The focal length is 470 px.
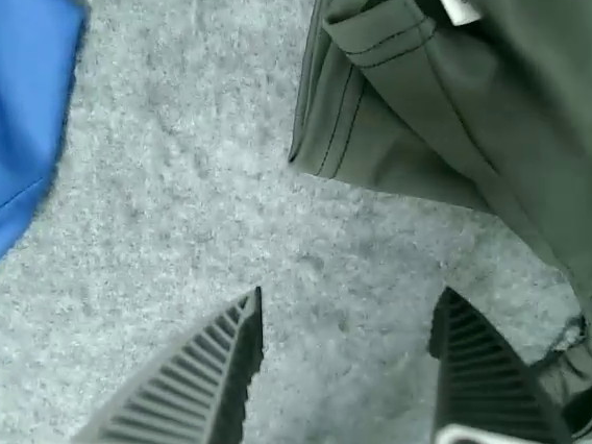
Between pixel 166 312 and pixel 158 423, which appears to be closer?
pixel 158 423

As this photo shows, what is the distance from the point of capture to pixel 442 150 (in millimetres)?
185

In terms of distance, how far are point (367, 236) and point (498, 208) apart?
55mm

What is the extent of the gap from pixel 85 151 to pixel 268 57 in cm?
8.1

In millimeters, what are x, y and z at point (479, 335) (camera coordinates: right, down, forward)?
(41, 25, 106)

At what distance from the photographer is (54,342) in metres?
0.21

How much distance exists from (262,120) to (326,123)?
0.085 ft

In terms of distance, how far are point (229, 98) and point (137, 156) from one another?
1.76 inches

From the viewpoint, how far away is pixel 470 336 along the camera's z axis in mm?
106

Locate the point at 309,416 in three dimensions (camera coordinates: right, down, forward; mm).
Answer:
(6, 96, 235)

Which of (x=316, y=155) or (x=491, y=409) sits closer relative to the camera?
(x=491, y=409)

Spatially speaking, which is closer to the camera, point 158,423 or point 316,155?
point 158,423

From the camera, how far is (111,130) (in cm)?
18.7

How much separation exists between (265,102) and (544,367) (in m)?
0.18

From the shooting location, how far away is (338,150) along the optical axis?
0.19 metres

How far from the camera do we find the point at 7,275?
203 mm

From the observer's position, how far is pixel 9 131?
0.17m

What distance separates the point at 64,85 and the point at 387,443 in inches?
8.83

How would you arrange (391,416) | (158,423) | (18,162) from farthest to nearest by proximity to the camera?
(391,416) > (18,162) > (158,423)

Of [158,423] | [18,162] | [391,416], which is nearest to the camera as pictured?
[158,423]

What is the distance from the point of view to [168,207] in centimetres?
20.1

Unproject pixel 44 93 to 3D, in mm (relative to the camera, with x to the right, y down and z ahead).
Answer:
(-92, -47, 174)

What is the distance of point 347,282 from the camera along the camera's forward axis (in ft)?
0.71
